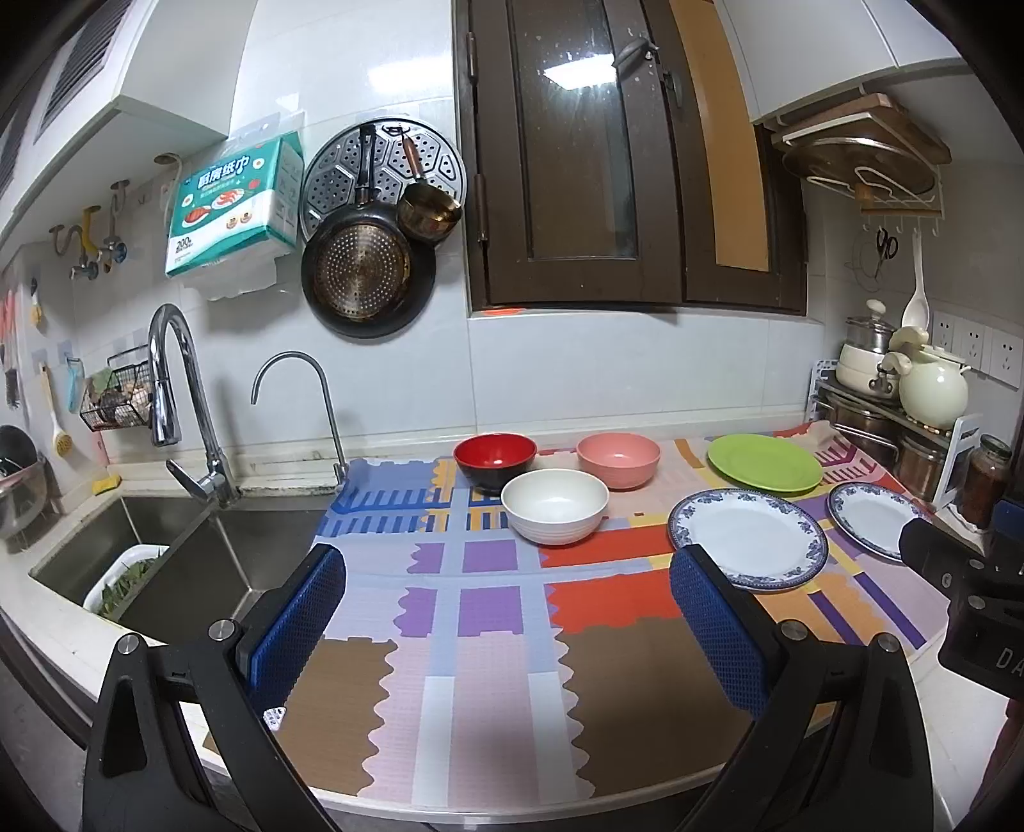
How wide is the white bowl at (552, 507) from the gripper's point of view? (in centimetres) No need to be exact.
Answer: It measures about 13 centimeters.
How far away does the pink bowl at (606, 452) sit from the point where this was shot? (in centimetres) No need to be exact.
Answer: Approximately 62 centimeters.
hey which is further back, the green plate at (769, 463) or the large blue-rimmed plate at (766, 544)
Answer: The green plate is the more distant one.
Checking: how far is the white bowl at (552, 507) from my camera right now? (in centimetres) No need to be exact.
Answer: It's roughly 51 centimeters from the lens.
